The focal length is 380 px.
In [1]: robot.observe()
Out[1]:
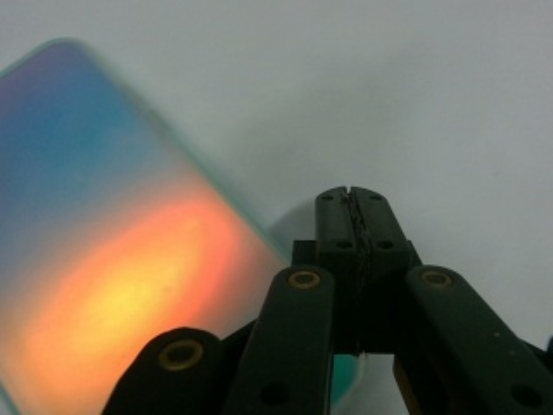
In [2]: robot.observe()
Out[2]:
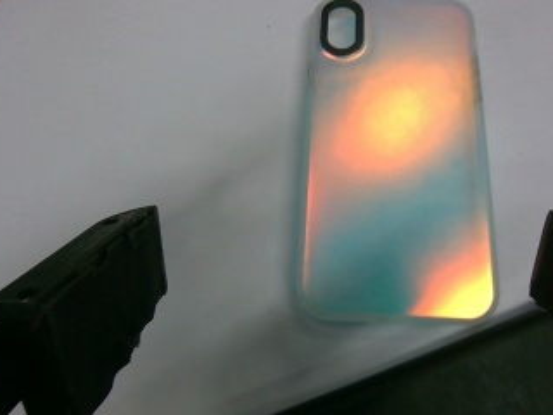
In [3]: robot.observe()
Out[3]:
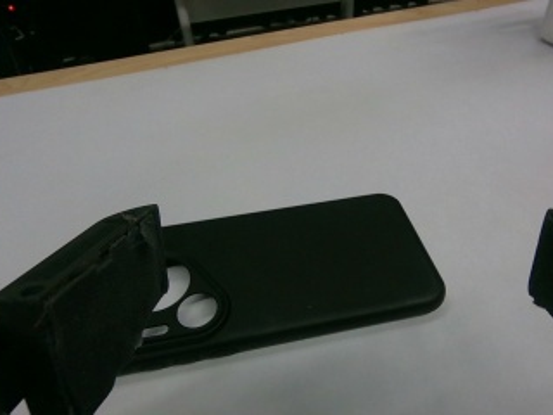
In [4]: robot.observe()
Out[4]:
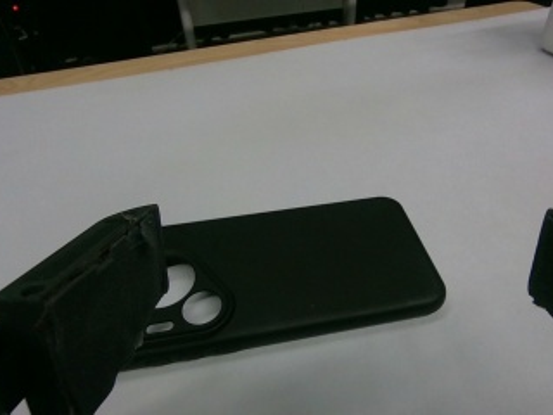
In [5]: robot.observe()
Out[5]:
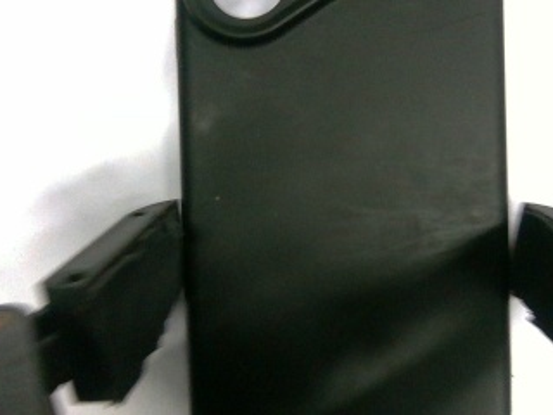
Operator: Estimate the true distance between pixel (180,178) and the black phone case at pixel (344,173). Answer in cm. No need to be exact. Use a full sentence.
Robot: The black phone case at pixel (344,173) lies at a distance from pixel (180,178) of about 4 cm.
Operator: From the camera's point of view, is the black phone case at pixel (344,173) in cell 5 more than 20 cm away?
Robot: no
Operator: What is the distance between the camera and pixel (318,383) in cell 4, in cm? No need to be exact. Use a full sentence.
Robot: The depth of pixel (318,383) in cell 4 is 15 cm.
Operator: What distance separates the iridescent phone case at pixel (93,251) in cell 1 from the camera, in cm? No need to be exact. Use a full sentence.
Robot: The distance between the camera and the iridescent phone case at pixel (93,251) in cell 1 comes out to 12 cm.
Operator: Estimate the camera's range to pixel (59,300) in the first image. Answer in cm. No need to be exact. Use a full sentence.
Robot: The distance between the lens and pixel (59,300) in the first image is 11 cm.
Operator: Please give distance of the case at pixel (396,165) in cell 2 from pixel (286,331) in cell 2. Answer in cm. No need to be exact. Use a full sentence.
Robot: The actual distance between the case at pixel (396,165) in cell 2 and pixel (286,331) in cell 2 is close to 8 cm.
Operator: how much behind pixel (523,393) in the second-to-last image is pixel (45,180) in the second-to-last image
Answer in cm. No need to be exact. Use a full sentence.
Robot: Relative to pixel (523,393) in the second-to-last image, pixel (45,180) in the second-to-last image is further back by 12 cm.
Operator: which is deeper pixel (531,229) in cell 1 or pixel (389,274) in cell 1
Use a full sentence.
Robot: In terms of distance to the camera, between pixel (531,229) in cell 1 and pixel (389,274) in cell 1 the larger belongs to pixel (531,229) in cell 1.
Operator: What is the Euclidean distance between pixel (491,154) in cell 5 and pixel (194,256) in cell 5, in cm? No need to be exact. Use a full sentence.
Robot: The real-world distance between pixel (491,154) in cell 5 and pixel (194,256) in cell 5 is approximately 7 cm.
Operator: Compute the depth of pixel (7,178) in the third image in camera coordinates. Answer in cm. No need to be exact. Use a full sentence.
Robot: From the lens, pixel (7,178) in the third image is about 27 cm away.
